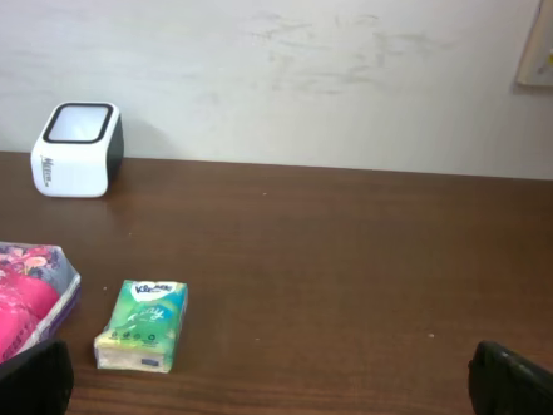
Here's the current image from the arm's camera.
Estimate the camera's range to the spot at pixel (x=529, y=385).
~7.4 centimeters.
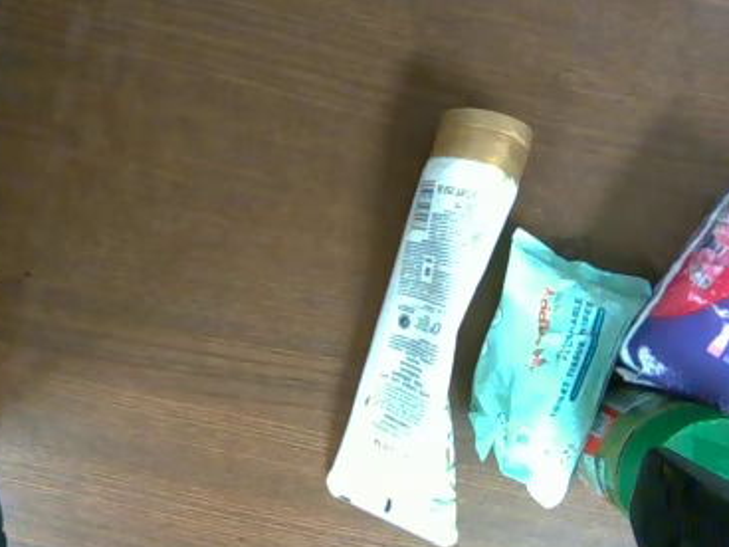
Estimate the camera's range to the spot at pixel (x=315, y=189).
~35.9 centimeters.
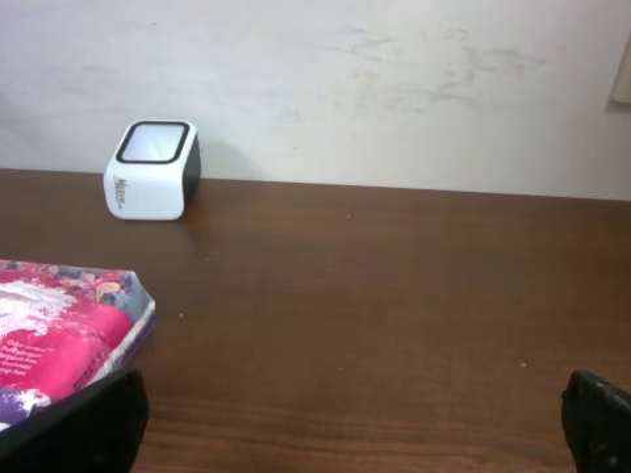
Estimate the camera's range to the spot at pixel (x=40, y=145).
~65.1 centimeters.
